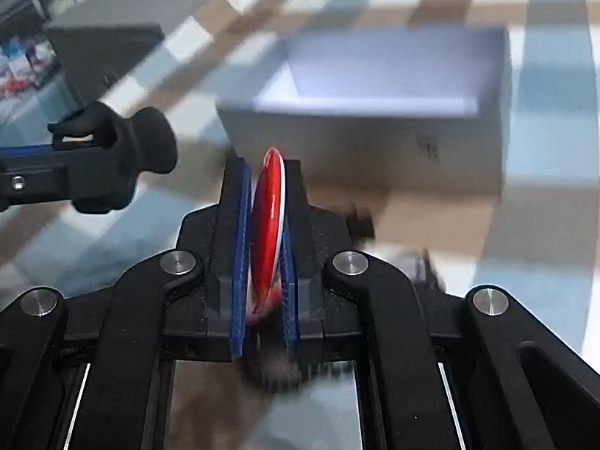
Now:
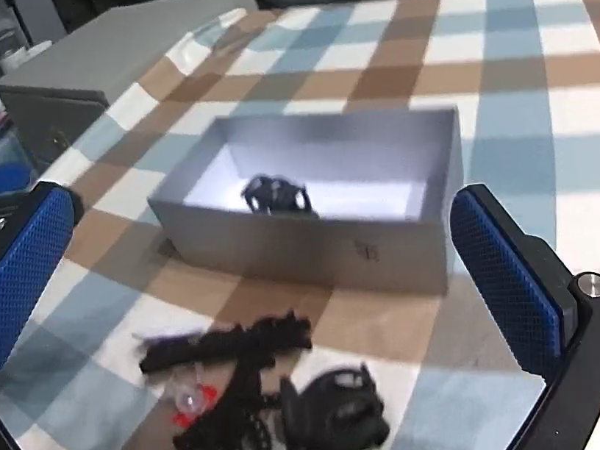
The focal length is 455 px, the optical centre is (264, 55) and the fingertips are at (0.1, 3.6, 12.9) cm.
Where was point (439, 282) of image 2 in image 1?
[495, 182]
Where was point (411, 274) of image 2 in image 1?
[468, 174]
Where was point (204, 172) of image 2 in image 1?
[267, 83]
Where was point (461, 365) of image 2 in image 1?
[515, 259]
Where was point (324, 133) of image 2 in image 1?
[382, 50]
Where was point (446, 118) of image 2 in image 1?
[499, 35]
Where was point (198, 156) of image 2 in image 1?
[260, 72]
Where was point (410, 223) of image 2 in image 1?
[470, 119]
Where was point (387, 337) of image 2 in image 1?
[446, 234]
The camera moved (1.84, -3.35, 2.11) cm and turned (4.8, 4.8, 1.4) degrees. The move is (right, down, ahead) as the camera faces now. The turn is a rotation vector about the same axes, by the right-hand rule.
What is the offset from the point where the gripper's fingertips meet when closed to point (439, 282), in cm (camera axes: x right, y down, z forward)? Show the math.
Match in image 1: (495, 182)
Lens distortion: too large to triangulate
Estimated depth ≈ 20.5 cm
Right of the camera ≈ 9.2 cm
Down from the camera ≈ 12.0 cm
Offset = (right, down, depth) − fingertips = (9.2, 12.0, 20.5) − (0.1, 3.6, 12.9) = (9.1, 8.4, 7.6) cm
Between the fingers? no
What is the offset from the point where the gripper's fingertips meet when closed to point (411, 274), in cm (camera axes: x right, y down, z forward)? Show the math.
Match in image 1: (468, 174)
Lens distortion: too large to triangulate
Estimated depth ≈ 21.0 cm
Right of the camera ≈ 7.7 cm
Down from the camera ≈ 11.5 cm
Offset = (right, down, depth) − fingertips = (7.7, 11.5, 21.0) − (0.1, 3.6, 12.9) = (7.6, 7.9, 8.1) cm
Between the fingers? no
